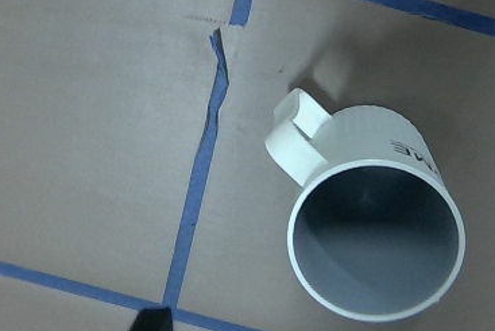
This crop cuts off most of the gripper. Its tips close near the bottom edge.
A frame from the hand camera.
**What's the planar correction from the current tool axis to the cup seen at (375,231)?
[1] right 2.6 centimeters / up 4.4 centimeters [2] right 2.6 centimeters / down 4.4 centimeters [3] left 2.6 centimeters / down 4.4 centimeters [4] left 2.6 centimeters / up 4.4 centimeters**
[2]

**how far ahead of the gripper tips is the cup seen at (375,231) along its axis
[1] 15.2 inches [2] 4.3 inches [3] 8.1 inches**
[3]

